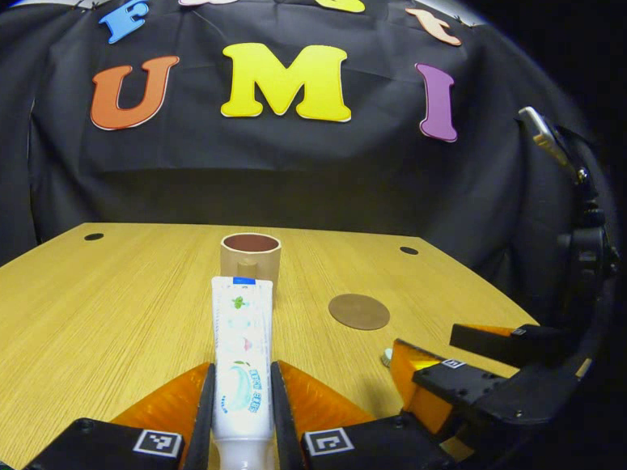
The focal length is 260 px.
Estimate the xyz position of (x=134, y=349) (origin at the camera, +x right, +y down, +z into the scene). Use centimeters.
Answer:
(-17.3, 13.0, 18.7)

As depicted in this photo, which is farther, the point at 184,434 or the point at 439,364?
the point at 439,364

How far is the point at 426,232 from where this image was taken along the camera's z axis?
74.6 cm

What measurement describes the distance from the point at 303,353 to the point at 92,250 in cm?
48.1

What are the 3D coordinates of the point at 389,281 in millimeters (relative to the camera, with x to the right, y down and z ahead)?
(140, 88, 445)

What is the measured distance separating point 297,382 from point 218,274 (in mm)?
308

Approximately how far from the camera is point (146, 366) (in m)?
0.173

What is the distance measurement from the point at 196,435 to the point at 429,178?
2.601 ft

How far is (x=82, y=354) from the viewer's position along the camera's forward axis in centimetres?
15.1

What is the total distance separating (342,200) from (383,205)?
122mm

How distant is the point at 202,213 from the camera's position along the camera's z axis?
619mm

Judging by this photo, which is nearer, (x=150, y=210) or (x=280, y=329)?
(x=280, y=329)

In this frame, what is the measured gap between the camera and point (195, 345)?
220mm

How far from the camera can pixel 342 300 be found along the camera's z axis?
358mm

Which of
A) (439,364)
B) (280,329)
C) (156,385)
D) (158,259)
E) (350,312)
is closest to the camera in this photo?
(439,364)

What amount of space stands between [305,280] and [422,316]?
195 mm

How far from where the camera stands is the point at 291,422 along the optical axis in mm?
78

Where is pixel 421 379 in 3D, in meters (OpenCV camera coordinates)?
(0.063, 0.080, 0.107)

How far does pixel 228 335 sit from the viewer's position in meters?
0.122

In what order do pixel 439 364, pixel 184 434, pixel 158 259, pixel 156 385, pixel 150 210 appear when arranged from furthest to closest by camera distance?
pixel 150 210, pixel 158 259, pixel 156 385, pixel 439 364, pixel 184 434

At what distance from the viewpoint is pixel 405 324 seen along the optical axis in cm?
31.7

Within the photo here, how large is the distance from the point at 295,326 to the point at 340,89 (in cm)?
63.7
